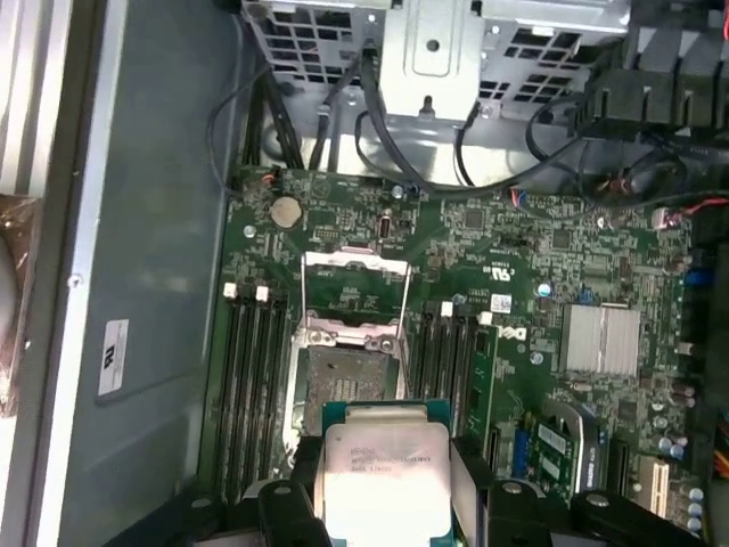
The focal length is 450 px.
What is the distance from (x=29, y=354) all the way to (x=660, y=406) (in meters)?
0.337

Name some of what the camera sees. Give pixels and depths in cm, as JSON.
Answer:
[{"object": "board", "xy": [513, 262], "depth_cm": 29.4}]

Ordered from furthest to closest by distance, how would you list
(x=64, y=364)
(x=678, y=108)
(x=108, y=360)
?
(x=678, y=108)
(x=108, y=360)
(x=64, y=364)

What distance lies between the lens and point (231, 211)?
30.0 cm

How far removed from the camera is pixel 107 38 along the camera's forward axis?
0.499 feet

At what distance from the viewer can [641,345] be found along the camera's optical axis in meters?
0.289

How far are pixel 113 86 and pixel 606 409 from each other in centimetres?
31.5

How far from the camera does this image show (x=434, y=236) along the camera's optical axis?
11.67 inches

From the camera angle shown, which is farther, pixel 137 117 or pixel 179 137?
pixel 179 137

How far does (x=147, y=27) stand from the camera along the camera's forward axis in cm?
18.2

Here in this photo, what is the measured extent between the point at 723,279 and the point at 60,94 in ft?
1.141

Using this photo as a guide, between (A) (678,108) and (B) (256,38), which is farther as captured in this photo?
(B) (256,38)

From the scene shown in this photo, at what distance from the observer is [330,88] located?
0.312 meters

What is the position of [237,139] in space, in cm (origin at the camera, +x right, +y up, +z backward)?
(-8.6, 9.6, -31.2)

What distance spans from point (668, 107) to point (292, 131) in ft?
0.718

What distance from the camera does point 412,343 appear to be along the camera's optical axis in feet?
0.960

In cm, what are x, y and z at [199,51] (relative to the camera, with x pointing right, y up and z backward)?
(-8.6, 12.0, -23.7)

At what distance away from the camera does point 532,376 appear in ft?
0.953
